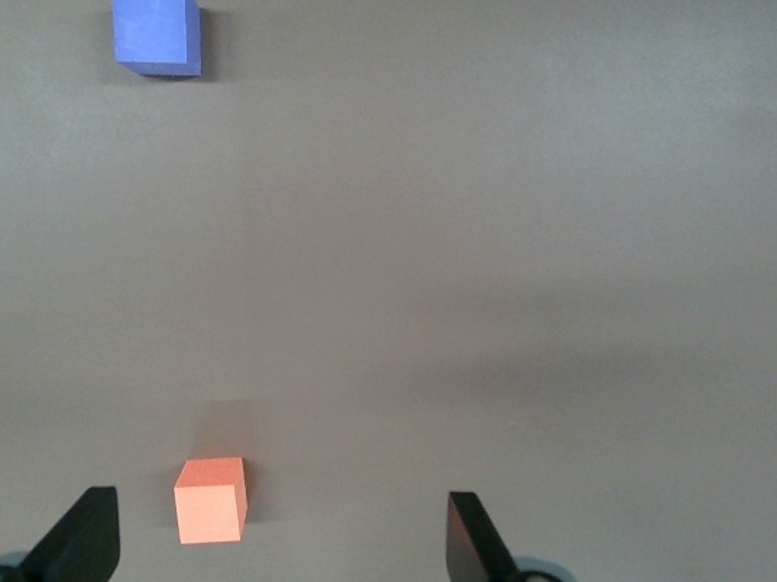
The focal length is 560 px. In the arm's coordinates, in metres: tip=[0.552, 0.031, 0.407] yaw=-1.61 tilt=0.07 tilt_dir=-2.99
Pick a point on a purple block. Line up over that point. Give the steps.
Purple block: at (158, 29)
Going straight down, the gripper lands at: (304, 282)
Offset right in the image ≈ -0.114 m
Offset up in the image ≈ 0.222 m
Image right, in the arm's axes = (cos(yaw), sin(yaw)) = (cos(-1.61), sin(-1.61)) = (-0.039, -0.999)
Image up, in the arm's axes = (-sin(yaw), cos(yaw)) = (0.999, -0.039)
Move = offset right · image right + offset up · image up = -0.114 · (-0.039, -0.999) + 0.222 · (0.999, -0.039) = (0.226, 0.105) m
Goal = tip + move = (0.552, 0.031) + (0.226, 0.105) = (0.778, 0.136) m
Distance to move = √(0.226² + 0.105²) = 0.249 m
Lined up before moving (within 0.02 m)? 0.249 ≥ 0.02, so no
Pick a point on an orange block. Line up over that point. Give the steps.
Orange block: at (209, 498)
Going straight down, the gripper lands at: (304, 282)
Offset right in the image ≈ -0.098 m
Offset up in the image ≈ -0.207 m
Image right, in the arm's axes = (cos(yaw), sin(yaw)) = (cos(-1.61), sin(-1.61)) = (-0.039, -0.999)
Image up, in the arm's axes = (-sin(yaw), cos(yaw)) = (0.999, -0.039)
Move = offset right · image right + offset up · image up = -0.098 · (-0.039, -0.999) + (-0.207) · (0.999, -0.039) = (-0.203, 0.106) m
Goal = tip + move = (0.552, 0.031) + (-0.203, 0.106) = (0.349, 0.137) m
Distance to move = √((-0.203)² + 0.106²) = 0.229 m
Lined up before moving (within 0.02 m)? 0.229 ≥ 0.02, so no
